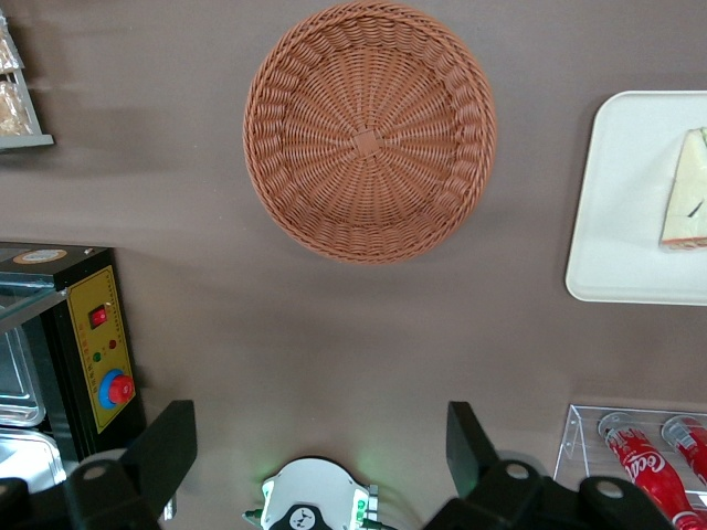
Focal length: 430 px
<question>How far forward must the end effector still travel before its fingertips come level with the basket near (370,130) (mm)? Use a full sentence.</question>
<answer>The approach depth from the fingertips to the basket near (370,130) is about 402 mm.</answer>
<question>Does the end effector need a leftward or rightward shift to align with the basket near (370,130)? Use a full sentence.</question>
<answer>Relative to the end effector, the basket near (370,130) falls on the right.</answer>
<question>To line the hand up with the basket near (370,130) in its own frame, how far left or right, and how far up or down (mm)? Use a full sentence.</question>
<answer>The sideways and vertical offset from the gripper's axis to the basket near (370,130) is 32 mm to the right and 163 mm up.</answer>
